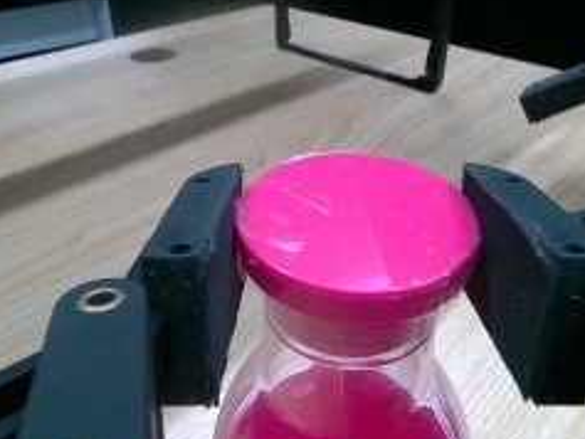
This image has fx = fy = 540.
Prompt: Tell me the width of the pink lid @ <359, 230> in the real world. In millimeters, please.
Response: 35 millimeters

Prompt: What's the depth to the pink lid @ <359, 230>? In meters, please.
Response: 0.078 meters

